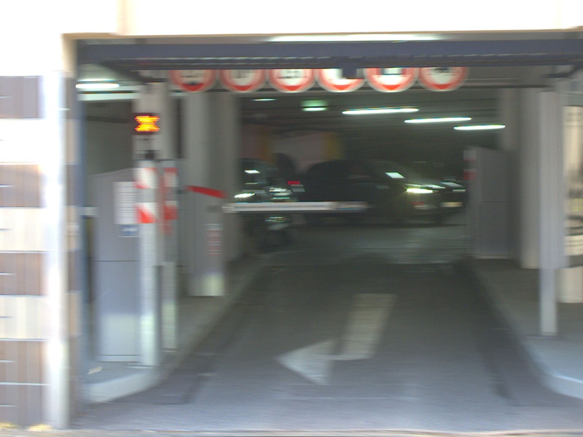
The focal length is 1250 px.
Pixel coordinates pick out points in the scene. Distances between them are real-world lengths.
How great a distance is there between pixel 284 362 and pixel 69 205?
3.14 m

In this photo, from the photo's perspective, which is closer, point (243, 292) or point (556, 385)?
point (556, 385)

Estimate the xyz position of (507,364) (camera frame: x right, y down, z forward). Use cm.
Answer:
(165, 110, 951)

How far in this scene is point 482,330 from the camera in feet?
36.9

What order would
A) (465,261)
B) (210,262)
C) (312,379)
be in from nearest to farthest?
(312,379), (210,262), (465,261)

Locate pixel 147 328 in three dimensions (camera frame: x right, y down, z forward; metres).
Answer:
(-1.02, 0.77, 8.81)

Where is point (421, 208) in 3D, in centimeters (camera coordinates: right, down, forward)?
(311, -23, 3004)

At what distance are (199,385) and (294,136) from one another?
2421cm

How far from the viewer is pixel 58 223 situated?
7.10 metres

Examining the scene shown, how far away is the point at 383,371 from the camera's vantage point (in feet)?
30.4

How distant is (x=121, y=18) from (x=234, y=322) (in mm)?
5144

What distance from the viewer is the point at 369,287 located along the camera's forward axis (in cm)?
1430

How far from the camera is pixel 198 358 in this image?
386 inches

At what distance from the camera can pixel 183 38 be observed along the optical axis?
7.20 meters

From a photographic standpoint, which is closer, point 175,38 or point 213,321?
point 175,38

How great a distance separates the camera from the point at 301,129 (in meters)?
30.4

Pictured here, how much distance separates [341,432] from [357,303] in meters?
5.76

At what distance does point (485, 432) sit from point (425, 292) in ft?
22.1

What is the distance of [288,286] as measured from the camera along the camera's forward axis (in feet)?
48.4

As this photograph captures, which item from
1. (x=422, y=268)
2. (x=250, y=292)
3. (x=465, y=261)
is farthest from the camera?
(x=465, y=261)

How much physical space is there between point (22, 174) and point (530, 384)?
3859 millimetres

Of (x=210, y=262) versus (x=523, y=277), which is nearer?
(x=210, y=262)

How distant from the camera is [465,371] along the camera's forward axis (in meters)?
9.30
